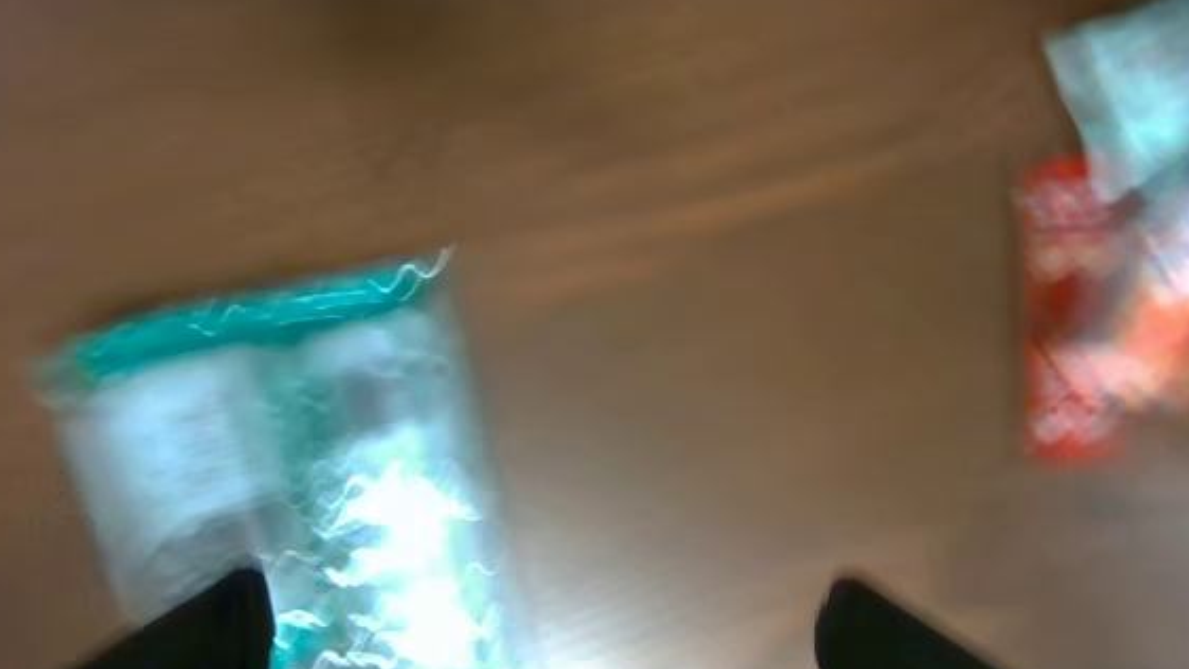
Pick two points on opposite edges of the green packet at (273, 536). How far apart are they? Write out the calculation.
True span ≈ 16.2 cm
Opposite edges: (105, 568), (489, 496)
Span in pixels = √((489 − 105)² + (568 − 496)²) = 391 px
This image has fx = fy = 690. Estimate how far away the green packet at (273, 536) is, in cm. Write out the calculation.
Distance = focal length × true span / span in pixels = 690 × 16.2 / 391 = 28.6 cm
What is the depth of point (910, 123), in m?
0.34
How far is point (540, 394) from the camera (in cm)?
31.1
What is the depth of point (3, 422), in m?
0.27
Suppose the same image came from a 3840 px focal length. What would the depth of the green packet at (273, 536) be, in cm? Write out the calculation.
Distance = focal length × true span / span in pixels = 3840 × 16.2 / 391 = 159.1 cm
